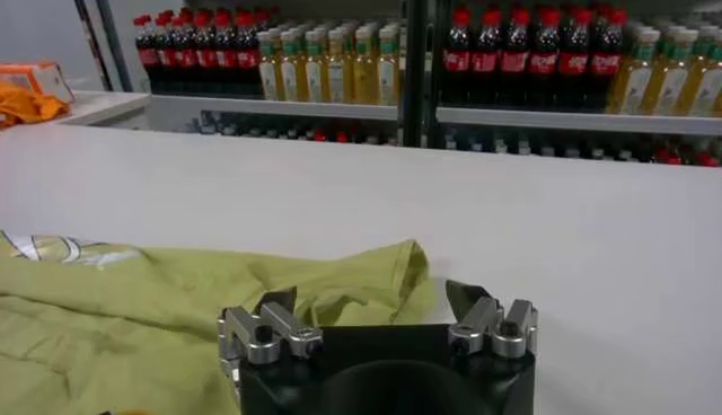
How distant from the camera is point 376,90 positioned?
1.069m

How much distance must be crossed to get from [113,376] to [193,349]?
0.048 meters

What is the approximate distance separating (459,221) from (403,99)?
0.630 m

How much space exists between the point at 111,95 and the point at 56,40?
142.8cm

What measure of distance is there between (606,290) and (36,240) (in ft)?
1.710

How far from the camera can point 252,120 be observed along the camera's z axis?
141.2cm

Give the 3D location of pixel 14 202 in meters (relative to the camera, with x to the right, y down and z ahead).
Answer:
(-0.436, -0.012, 0.462)

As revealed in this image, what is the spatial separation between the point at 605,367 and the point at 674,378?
40 millimetres

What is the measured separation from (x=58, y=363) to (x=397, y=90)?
0.959 metres

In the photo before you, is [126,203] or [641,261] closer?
[641,261]

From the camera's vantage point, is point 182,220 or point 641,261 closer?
point 641,261

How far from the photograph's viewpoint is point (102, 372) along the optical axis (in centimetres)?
24.0

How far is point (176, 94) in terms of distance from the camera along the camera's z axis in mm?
1216

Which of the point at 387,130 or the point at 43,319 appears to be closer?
the point at 43,319

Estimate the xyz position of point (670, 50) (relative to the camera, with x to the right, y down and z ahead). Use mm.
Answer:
(711, -376, 863)

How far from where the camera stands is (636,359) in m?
0.249

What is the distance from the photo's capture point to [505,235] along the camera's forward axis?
14.82 inches

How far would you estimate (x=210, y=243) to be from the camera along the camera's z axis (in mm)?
377

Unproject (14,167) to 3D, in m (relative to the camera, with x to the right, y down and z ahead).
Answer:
(-0.528, -0.067, 0.559)

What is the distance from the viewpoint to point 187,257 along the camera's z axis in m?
0.349

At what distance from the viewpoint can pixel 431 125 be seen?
1.004m

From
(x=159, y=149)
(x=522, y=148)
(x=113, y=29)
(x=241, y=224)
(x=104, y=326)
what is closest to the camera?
(x=104, y=326)

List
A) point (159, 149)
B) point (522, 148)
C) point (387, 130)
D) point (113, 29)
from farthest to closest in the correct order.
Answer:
point (113, 29), point (387, 130), point (522, 148), point (159, 149)
